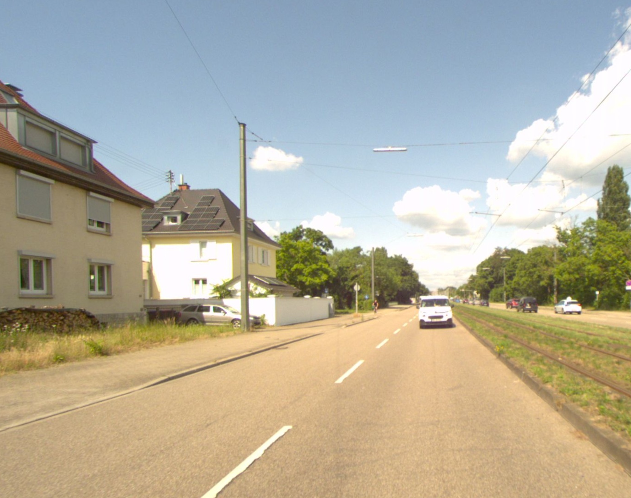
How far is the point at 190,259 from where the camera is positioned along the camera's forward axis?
36.3 metres

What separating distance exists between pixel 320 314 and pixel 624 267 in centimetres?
3187

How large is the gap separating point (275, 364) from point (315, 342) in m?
6.13

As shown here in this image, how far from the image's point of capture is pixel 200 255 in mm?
36273

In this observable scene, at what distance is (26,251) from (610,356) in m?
20.9

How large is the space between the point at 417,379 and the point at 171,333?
12354 mm

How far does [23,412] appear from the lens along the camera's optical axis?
322 inches

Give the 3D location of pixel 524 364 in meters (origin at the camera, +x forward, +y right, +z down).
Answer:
(7.68, 4.33, 2.36)

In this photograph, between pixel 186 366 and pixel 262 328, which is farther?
pixel 262 328

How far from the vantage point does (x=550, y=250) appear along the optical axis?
65983 millimetres

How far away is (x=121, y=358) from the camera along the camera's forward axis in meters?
14.3

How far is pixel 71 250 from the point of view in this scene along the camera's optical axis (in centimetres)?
2151

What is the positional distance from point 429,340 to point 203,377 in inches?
334

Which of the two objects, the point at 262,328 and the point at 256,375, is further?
the point at 262,328

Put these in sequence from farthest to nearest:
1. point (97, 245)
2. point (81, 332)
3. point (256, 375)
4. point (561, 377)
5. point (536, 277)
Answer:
point (536, 277) > point (97, 245) > point (81, 332) > point (256, 375) > point (561, 377)

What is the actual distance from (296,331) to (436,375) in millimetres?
16134

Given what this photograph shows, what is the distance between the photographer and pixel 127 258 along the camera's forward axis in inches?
971

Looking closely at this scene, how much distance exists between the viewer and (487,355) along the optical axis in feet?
34.7

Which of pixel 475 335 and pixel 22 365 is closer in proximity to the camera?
pixel 22 365

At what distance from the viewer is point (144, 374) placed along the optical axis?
11253mm

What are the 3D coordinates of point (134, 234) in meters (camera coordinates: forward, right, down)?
(25.39, -8.79, -0.53)

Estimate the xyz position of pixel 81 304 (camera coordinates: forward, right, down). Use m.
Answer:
(21.68, -9.75, 2.67)

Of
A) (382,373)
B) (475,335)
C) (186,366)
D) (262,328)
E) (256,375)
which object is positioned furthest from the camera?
(262,328)
